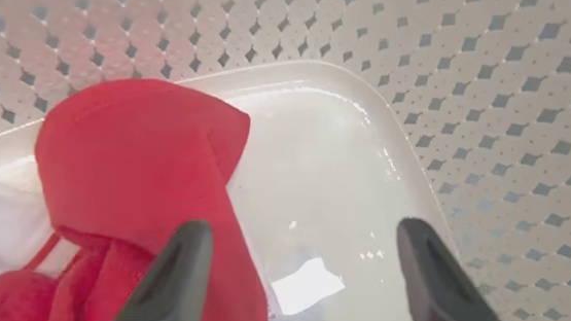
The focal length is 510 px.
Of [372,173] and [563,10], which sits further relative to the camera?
[372,173]

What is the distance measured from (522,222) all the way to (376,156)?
2.89 inches

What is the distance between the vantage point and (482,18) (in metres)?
0.169

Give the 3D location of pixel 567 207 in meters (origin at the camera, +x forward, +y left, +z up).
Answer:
(0.165, -0.098, -0.016)

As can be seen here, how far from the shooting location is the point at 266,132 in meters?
0.229

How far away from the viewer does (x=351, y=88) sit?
0.233m

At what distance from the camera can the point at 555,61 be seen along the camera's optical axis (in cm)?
15.4

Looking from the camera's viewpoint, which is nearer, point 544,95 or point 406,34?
point 544,95

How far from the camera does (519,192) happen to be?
0.182 metres

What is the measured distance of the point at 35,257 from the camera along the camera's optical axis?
0.182 m

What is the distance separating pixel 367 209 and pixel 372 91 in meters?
0.054

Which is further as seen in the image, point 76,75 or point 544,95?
point 76,75

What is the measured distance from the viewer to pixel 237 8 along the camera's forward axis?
0.195 m

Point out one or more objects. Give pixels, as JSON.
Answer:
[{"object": "clothing", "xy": [132, 152]}]

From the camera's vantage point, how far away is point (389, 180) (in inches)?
9.13

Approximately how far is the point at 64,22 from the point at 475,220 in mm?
170

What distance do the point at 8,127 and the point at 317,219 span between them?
0.129 meters

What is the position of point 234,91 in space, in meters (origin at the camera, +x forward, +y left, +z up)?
(0.230, 0.022, 0.031)
